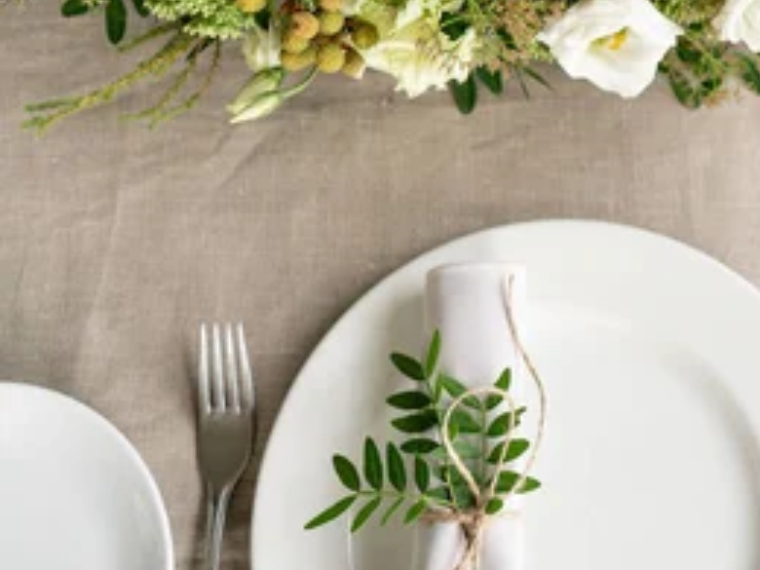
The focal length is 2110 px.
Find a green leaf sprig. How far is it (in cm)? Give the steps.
Position in the image: (425, 454)
Edge pixels: (308, 530), (510, 401)
Span in pixels = sqrt((510 - 308)^2 + (530 - 401)^2) = 240 px
True span: about 10.0 cm
Distance from the camera = focal length * true span / span in pixels = 2110 * 10.0 / 240 = 87.9 cm
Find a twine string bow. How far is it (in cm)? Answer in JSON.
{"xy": [477, 533], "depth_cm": 86.8}
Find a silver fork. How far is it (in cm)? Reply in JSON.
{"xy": [217, 483], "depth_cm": 91.5}
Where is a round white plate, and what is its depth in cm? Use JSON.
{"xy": [615, 551], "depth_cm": 90.1}
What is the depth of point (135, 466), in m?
0.904
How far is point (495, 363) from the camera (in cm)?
90.2
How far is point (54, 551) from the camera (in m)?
0.902
